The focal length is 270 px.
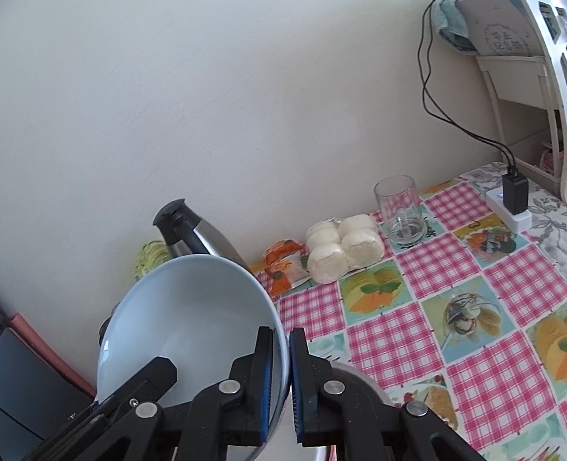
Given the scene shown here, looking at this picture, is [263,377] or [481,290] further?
[481,290]

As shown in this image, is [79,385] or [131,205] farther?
[79,385]

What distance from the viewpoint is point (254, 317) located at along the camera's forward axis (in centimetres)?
13.1

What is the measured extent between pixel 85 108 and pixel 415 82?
0.834m

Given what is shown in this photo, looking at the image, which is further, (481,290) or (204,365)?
(481,290)

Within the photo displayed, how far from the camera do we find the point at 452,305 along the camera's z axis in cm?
33.0

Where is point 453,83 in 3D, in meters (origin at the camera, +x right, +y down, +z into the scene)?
(0.416, -0.380, 0.496)

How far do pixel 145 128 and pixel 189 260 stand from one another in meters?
0.581

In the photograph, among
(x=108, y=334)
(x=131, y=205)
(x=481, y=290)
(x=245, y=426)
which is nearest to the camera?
(x=245, y=426)

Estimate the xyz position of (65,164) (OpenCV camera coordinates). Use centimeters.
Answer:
(-64.3, -22.3, 59.1)

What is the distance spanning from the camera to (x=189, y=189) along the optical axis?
646 mm

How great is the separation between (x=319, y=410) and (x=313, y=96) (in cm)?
59.9

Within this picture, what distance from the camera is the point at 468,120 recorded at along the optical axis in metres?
0.537

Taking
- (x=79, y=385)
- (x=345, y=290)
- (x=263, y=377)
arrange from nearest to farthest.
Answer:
1. (x=263, y=377)
2. (x=345, y=290)
3. (x=79, y=385)

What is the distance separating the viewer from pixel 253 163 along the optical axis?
61.9 cm

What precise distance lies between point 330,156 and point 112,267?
29.54 inches

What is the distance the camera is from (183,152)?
60.2 cm

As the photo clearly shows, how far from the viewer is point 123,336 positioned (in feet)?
0.435

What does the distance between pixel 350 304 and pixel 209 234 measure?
11.66 inches

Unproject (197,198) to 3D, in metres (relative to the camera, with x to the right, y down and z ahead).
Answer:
(-0.216, -0.085, 0.657)

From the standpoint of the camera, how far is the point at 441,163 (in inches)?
23.61

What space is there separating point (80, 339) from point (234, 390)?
1.401 metres

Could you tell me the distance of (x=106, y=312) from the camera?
2.818 ft
